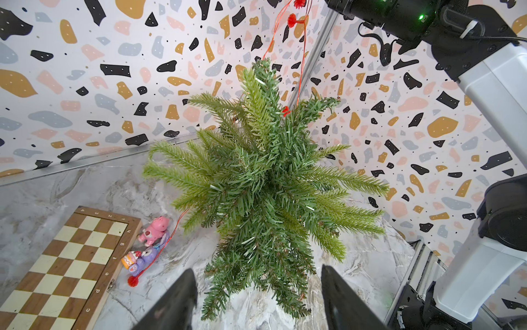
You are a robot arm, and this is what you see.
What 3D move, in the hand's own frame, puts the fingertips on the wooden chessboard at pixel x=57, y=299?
324 millimetres to the left / 215 millimetres down / 115 millimetres forward
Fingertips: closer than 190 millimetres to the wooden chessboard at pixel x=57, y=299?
Nope
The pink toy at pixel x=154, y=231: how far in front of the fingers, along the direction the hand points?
240 millimetres
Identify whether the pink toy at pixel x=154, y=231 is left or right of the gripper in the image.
Left
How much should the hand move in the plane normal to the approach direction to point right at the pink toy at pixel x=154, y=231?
228 millimetres to the left / 201 millimetres down
